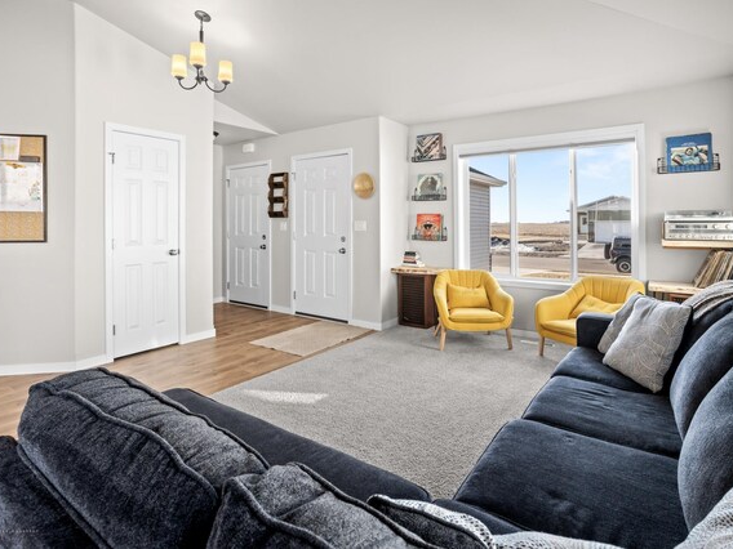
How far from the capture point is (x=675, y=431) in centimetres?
160

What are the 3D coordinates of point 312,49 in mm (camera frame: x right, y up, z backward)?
(-488, 2055, -4109)

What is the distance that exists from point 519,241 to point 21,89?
15.6ft

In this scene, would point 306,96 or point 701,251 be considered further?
point 306,96

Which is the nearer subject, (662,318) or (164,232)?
(662,318)

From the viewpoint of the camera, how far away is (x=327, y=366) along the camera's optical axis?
379 centimetres

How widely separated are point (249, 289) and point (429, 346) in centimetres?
321

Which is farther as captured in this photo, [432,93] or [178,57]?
[432,93]

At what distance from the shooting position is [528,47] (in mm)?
3496

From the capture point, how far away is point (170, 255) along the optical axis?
4.54 meters

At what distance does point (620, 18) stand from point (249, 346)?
4084mm

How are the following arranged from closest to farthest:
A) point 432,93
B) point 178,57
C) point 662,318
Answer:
1. point 662,318
2. point 178,57
3. point 432,93

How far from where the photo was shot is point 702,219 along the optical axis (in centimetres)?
354

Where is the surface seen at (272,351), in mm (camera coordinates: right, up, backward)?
(-889, -731, -4292)

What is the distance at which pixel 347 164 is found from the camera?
17.7 ft

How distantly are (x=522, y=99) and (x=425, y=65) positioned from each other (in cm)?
106

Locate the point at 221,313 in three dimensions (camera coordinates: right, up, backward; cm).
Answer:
(-197, -54, -614)

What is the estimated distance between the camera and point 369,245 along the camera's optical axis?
17.3ft

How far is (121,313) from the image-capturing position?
414 cm

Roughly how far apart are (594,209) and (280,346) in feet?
11.2

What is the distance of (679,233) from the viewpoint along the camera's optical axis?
367cm

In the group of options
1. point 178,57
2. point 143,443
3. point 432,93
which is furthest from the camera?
point 432,93

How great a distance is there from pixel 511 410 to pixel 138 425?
265 cm
